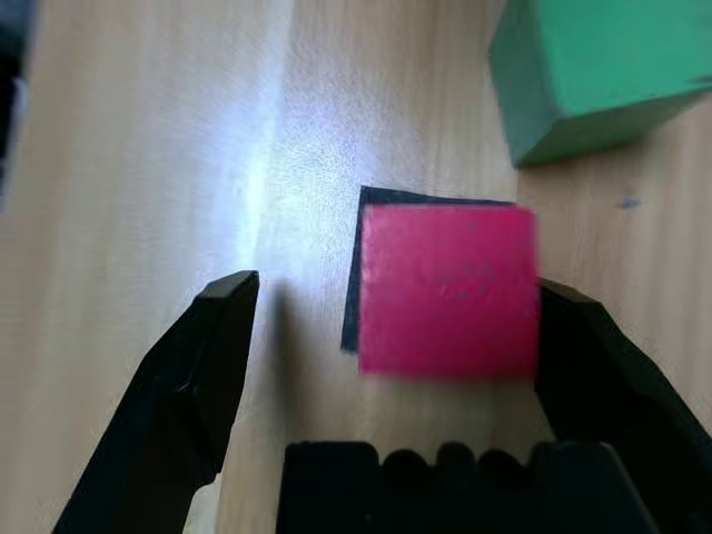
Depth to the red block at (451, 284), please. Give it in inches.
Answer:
4 inches.
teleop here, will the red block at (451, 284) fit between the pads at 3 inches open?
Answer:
yes
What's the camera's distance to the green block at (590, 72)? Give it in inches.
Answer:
Its depth is about 4 inches.
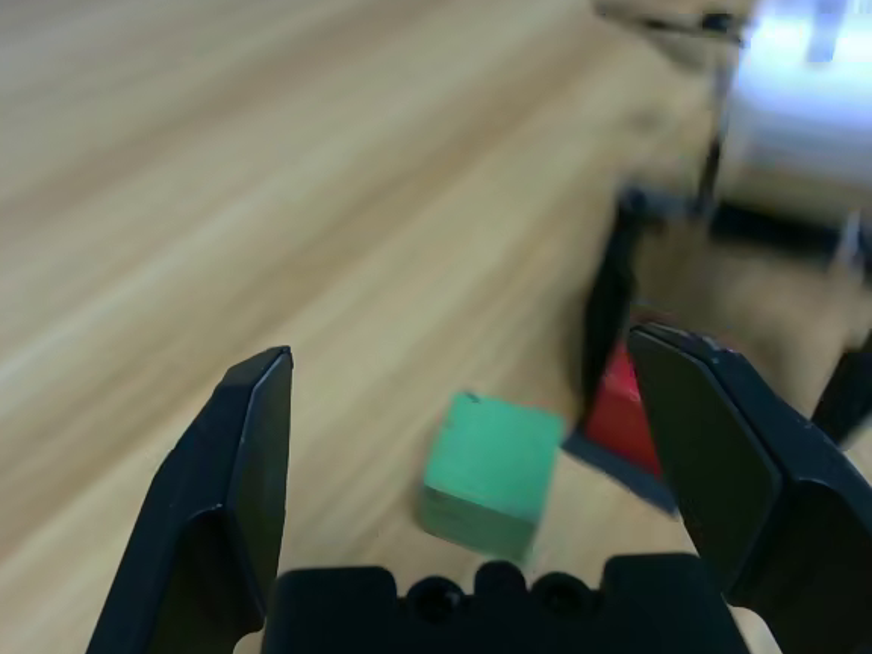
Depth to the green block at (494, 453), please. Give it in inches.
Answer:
8 inches.
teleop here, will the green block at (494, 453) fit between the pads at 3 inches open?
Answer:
yes
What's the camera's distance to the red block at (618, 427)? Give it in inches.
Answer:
Its depth is about 9 inches.
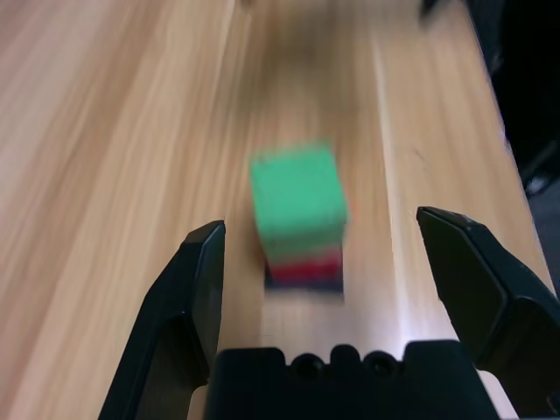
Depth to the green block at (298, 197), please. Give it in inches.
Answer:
6 inches.
